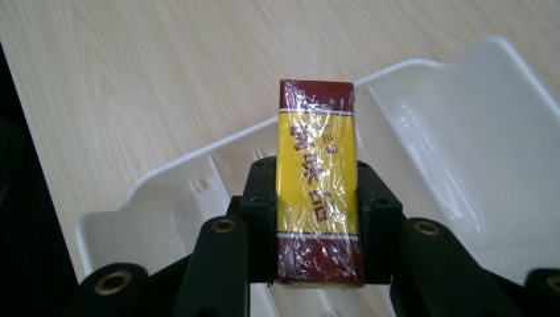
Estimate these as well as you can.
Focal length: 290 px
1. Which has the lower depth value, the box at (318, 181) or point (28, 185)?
The box at (318, 181).
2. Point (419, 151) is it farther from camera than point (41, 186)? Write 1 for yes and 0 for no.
0
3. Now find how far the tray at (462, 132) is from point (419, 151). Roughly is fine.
3 centimetres.
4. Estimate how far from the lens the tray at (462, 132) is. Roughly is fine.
21 centimetres.
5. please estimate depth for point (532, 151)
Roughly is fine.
16 centimetres.
